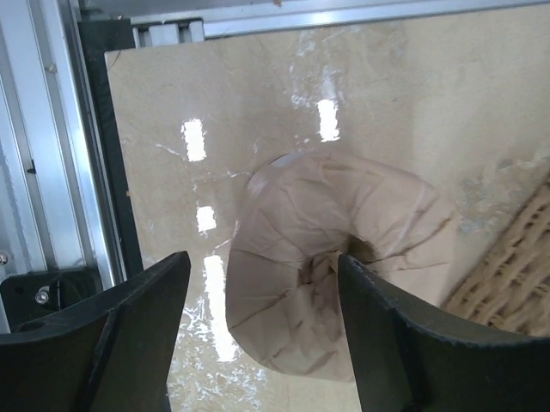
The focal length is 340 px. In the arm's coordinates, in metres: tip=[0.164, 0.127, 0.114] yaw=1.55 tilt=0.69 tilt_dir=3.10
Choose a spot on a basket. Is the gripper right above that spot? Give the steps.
Basket: pixel (504, 293)
Where the gripper would land: (262, 263)
Gap right in the picture ≈ 0.162 m
Gap up in the picture ≈ -0.042 m
Picture right, in the arm's axes = (cos(yaw), sin(yaw)) = (cos(1.55), sin(1.55)) = (0.021, 1.000)
Picture up, in the arm's axes = (-sin(yaw), cos(yaw)) = (-1.000, 0.021)
Move = gap right × picture right + gap up × picture up = 0.162 × (0.021, 1.000) + (-0.042) × (-1.000, 0.021) = (0.045, 0.161) m
Target = tip + move = (0.164, 0.127) + (0.045, 0.161) = (0.209, 0.288) m
Distance to move = √(0.045² + 0.161²) = 0.167 m
Lined up (within 0.02 m)? 0.167 ≥ 0.02, so no
